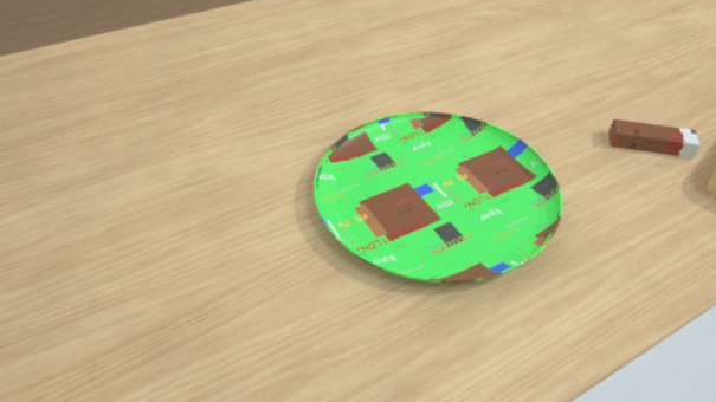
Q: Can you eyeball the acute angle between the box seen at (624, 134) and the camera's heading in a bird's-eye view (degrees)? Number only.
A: 76
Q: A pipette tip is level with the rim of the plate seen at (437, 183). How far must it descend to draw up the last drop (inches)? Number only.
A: 0.3
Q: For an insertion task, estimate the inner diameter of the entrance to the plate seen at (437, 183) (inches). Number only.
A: 5.9
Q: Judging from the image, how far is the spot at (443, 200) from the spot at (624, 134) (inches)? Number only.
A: 5.6
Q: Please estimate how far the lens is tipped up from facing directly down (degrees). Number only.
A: 46
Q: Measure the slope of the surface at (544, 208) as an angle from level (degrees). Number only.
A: 22
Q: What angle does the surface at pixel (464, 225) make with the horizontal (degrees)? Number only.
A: 0
